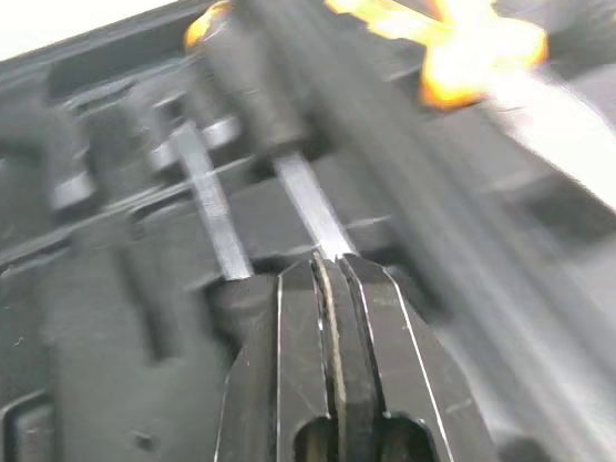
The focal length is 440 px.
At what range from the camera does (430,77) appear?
0.157m

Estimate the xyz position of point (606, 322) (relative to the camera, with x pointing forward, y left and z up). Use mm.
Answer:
(111, -76, -23)

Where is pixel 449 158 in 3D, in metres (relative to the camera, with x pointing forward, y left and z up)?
(0.139, -0.045, 0.023)

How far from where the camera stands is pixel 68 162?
162mm

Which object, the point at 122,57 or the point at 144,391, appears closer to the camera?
the point at 144,391

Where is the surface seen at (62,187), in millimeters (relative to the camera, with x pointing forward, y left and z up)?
(155, 89, 16)

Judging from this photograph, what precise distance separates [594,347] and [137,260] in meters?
0.130

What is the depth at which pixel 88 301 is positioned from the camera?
13.1 cm

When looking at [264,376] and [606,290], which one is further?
[606,290]

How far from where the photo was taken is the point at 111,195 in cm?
15.7

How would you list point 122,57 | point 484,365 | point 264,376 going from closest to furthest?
point 264,376 → point 484,365 → point 122,57

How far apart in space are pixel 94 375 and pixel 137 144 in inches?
3.50

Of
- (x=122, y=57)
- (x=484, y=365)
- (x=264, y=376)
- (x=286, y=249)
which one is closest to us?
(x=264, y=376)

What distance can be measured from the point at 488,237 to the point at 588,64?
0.284ft

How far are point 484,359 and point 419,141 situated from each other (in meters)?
0.072

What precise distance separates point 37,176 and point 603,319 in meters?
0.196

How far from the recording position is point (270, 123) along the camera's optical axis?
0.512 ft

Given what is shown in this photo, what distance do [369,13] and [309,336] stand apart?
0.522 feet

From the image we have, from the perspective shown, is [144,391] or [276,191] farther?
[276,191]

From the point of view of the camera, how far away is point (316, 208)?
140 mm

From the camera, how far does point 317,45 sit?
0.174 meters

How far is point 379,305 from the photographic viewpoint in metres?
0.072

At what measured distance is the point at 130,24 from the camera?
0.188 m
